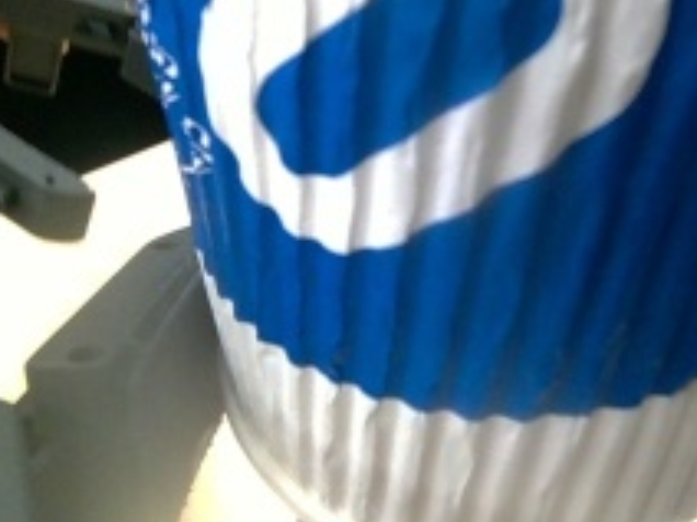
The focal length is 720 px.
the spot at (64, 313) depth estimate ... 20.2 in
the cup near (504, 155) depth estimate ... 1.8 in
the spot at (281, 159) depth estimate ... 2.1 in
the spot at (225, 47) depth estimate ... 2.0 in
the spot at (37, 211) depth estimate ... 7.9 in
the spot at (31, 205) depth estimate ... 7.9 in
